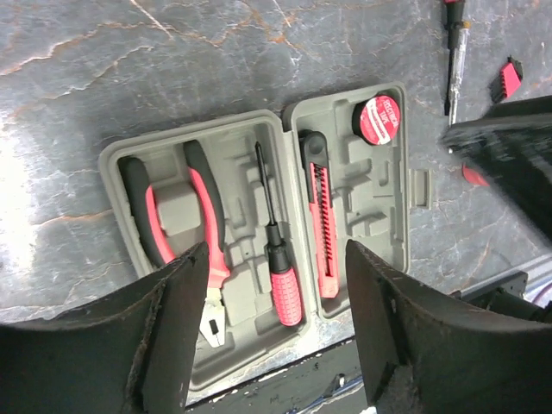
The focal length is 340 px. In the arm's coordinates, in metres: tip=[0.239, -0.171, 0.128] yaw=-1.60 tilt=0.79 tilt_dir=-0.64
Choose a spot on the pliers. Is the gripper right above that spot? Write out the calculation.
Pliers: at (153, 241)
Going straight down, the gripper lands at: (207, 208)
Gap right in the picture ≈ -0.036 m
Gap up in the picture ≈ -0.018 m
Picture right, in the arm's axes = (cos(yaw), sin(yaw)) = (cos(-1.60), sin(-1.60)) = (-0.029, -1.000)
Picture up, in the arm's axes = (-sin(yaw), cos(yaw)) = (1.000, -0.029)
Move = gap right * picture right + gap up * picture up = -0.036 * (-0.029, -1.000) + (-0.018) * (1.000, -0.029) = (-0.017, 0.037) m
Target = tip + move = (0.239, -0.171) + (-0.017, 0.037) = (0.222, -0.134) m
Distance to move = sqrt((-0.017)^2 + 0.037^2) = 0.041 m
Lined up (within 0.02 m)? 0.041 >= 0.02, so no
